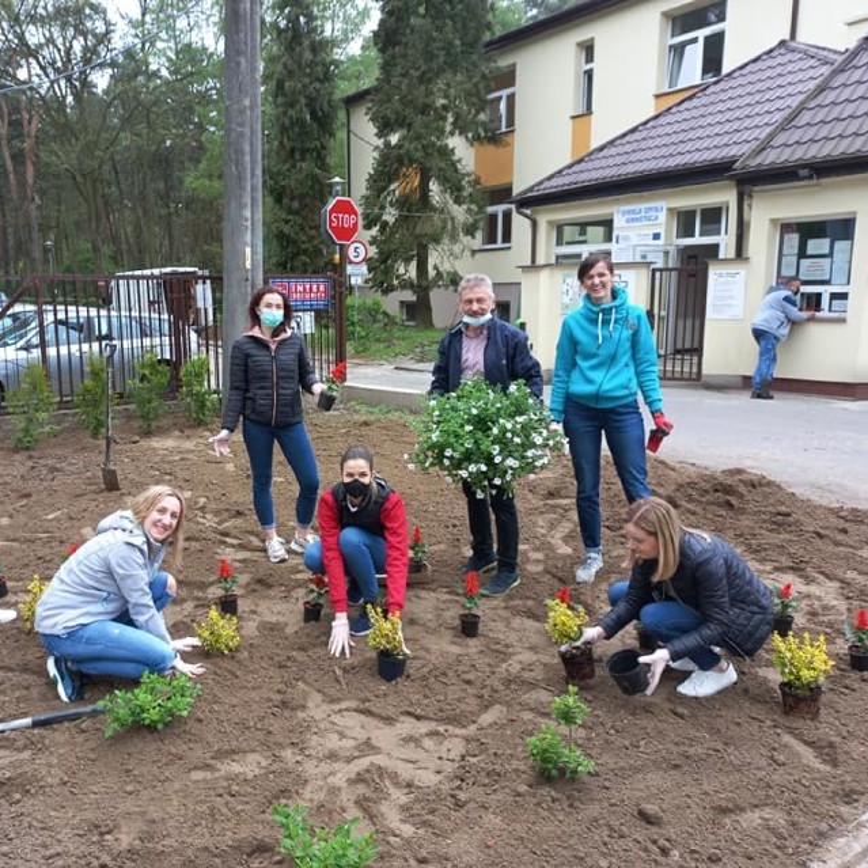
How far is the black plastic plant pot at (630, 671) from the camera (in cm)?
326.6
